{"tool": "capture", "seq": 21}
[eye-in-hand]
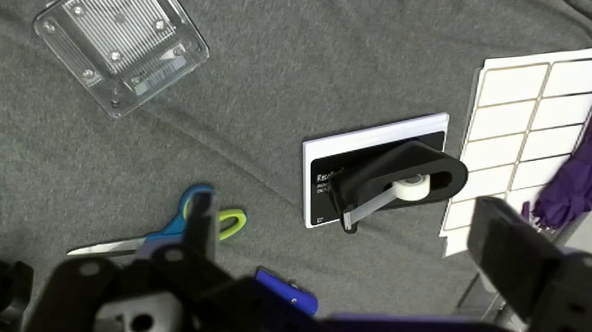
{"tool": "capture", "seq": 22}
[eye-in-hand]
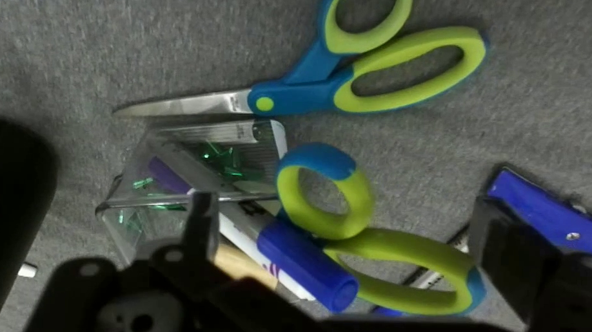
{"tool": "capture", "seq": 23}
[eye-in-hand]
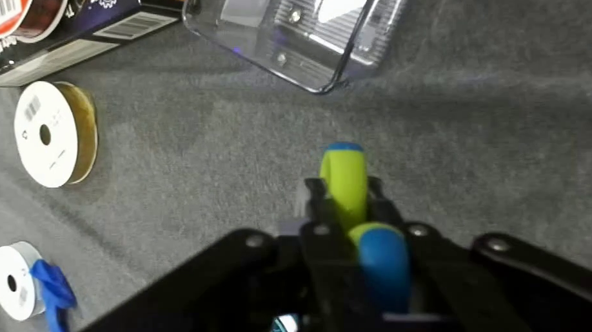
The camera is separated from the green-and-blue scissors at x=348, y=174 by 15.1 cm.
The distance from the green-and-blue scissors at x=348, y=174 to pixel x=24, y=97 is 41.3 cm.
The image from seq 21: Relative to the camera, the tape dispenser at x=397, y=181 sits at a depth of 54.8 cm.
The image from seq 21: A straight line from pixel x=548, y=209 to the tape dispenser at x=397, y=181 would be 30.9 cm long.
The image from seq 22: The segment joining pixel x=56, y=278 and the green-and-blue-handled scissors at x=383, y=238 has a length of 12.6 cm.
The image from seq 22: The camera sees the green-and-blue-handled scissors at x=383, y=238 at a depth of 19.1 cm.
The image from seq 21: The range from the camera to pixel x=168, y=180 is 52.4 cm.
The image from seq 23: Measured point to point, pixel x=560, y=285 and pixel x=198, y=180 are 29.9 cm apart.
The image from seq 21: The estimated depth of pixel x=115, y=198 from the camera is 51.1 cm.
